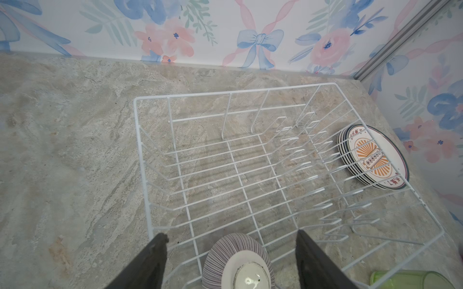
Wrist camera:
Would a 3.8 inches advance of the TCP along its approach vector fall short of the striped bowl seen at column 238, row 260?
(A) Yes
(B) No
B
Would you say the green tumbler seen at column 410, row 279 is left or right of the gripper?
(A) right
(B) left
A
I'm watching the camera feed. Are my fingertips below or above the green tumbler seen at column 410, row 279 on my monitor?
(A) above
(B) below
A
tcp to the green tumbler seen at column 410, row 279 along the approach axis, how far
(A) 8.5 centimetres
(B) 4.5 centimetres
A
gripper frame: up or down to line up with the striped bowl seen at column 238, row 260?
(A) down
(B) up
A
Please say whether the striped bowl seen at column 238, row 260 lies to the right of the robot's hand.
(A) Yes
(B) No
A
